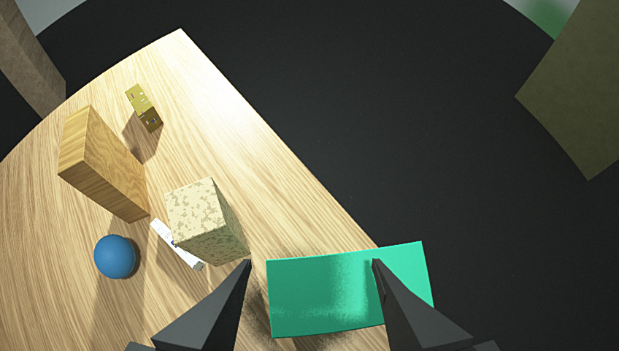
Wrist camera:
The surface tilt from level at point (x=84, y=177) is 90 deg.
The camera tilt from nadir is 27 deg.
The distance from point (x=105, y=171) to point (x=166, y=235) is 105 millimeters.
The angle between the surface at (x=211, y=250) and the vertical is 0 deg.
